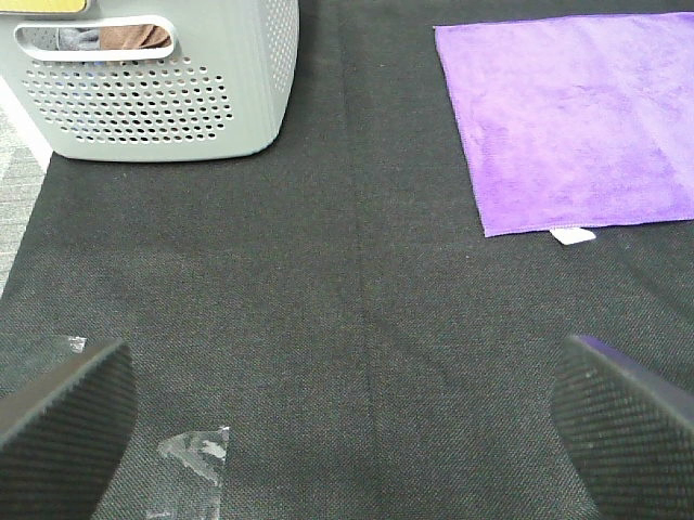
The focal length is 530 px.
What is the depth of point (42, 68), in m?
0.353
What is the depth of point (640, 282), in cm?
33.4
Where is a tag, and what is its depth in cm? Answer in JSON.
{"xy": [570, 235], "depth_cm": 36.1}
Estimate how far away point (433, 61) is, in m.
0.489
